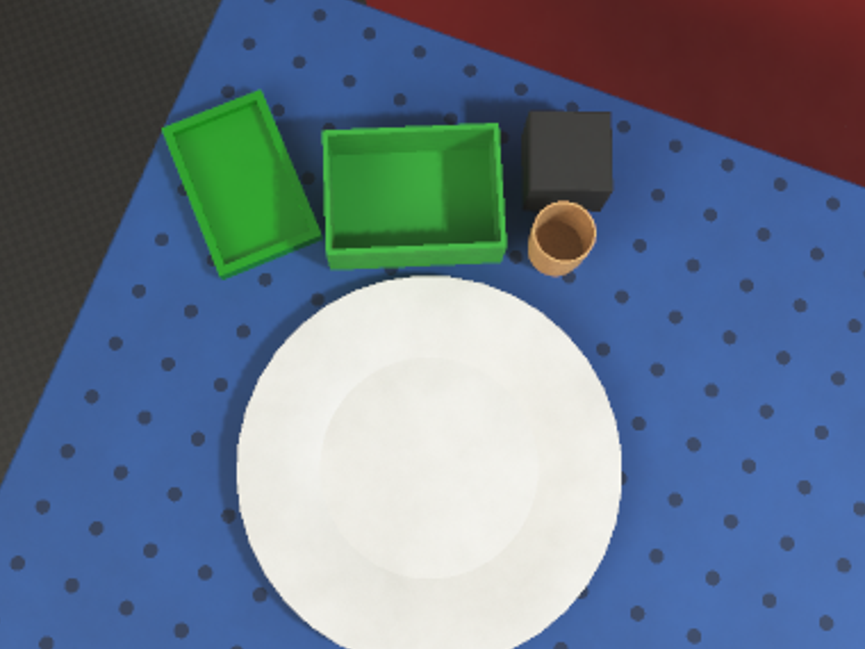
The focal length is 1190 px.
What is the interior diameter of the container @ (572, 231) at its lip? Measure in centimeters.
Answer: Roughly 3.8cm
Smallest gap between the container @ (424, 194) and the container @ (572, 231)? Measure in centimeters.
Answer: Roughly 1.7cm
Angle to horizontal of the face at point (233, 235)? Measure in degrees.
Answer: Roughly 0 deg
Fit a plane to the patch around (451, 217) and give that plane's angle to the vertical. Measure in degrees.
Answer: Roughly 90 deg
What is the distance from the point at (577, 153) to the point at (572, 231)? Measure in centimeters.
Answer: Roughly 6.1cm
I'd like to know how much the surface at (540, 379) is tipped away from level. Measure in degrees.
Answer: Roughly 13 deg
